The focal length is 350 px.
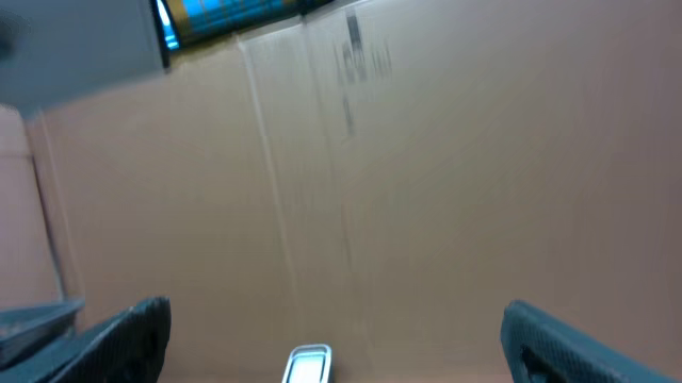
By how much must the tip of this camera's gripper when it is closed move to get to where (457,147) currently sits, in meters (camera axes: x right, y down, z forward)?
(0.225, -0.115, 0.553)

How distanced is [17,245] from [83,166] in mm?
275

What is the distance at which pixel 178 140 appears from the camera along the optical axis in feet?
2.66

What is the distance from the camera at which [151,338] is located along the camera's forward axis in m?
0.09

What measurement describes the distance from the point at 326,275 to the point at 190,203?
1.202 feet

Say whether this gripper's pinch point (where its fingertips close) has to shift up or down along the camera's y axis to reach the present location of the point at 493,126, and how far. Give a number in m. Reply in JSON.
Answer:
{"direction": "up", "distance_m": 0.151}

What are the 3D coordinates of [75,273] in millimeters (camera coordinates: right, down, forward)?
(-724, 232, 943)

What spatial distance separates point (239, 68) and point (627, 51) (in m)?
0.72

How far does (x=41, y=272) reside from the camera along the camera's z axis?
951 mm

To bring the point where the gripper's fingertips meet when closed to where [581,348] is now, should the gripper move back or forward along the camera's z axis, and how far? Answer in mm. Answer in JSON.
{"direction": "back", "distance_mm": 29}

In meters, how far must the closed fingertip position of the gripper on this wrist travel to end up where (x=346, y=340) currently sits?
0.71

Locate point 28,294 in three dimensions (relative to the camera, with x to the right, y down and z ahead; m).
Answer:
(-0.832, 0.281, 0.920)

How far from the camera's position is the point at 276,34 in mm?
725

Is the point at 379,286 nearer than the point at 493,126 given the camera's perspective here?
No

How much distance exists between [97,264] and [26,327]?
0.35 meters

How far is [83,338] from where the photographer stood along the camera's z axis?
69 millimetres

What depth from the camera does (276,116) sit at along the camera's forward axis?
0.74m

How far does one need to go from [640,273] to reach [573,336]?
27.95 inches

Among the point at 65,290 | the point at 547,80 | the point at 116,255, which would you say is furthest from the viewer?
the point at 65,290

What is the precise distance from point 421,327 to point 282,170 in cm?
43.3

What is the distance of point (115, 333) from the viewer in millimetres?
73

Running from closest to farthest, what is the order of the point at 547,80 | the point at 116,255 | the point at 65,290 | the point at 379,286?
the point at 547,80 < the point at 379,286 < the point at 116,255 < the point at 65,290

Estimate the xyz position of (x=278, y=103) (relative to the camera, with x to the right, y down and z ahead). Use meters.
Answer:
(-0.126, -0.184, 0.737)

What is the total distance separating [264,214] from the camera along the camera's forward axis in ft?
2.52

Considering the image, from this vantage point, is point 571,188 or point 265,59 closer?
point 571,188

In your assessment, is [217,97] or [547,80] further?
[217,97]

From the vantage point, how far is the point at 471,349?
2.212ft
